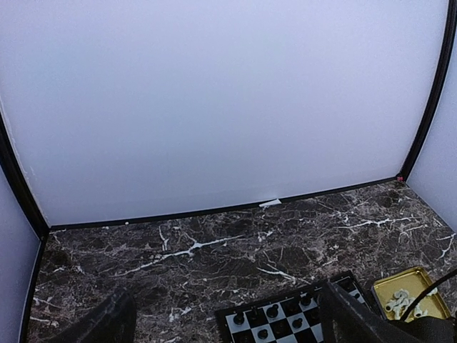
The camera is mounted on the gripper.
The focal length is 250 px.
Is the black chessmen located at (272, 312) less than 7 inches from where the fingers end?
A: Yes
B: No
B
